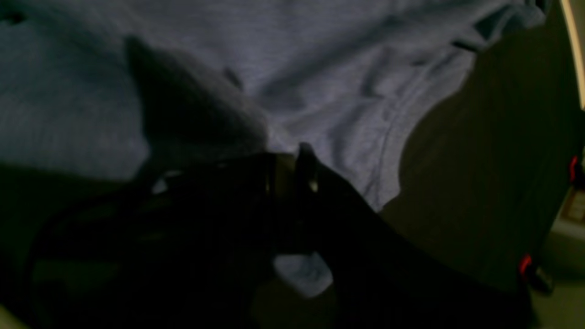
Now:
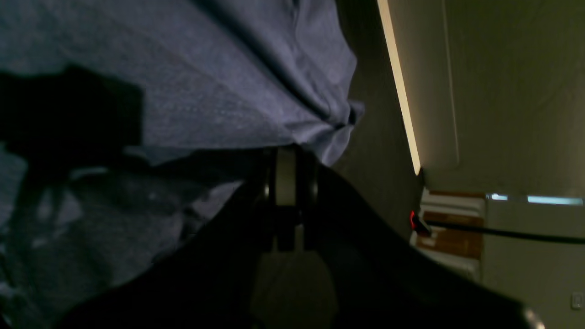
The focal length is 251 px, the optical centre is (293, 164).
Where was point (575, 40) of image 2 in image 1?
out of view
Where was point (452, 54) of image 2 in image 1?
out of view
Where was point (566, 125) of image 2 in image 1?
out of view
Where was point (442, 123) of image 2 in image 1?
out of view
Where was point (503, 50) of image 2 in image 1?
out of view
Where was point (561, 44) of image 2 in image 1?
out of view
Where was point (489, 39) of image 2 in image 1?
out of view
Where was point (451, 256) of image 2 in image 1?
out of view
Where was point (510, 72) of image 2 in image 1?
out of view
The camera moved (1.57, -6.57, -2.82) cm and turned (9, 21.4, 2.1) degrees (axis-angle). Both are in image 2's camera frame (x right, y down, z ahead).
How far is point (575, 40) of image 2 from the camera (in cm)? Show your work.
Match in image 1: out of view, so can't triangulate
Depth by eye ≈ 44.4 cm
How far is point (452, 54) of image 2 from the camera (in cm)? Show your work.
Match in image 1: out of view, so can't triangulate
Depth by eye ≈ 54.5 cm
